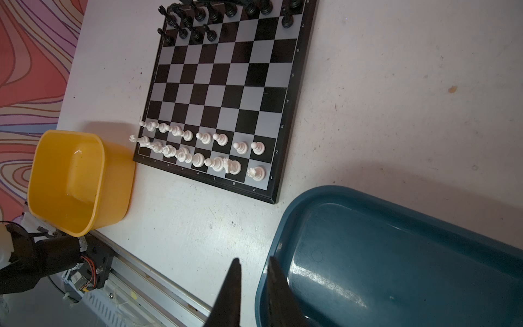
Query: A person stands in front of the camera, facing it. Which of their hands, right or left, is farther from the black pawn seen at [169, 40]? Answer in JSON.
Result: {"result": "left"}
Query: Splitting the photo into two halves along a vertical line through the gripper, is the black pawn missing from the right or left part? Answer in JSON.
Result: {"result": "right"}
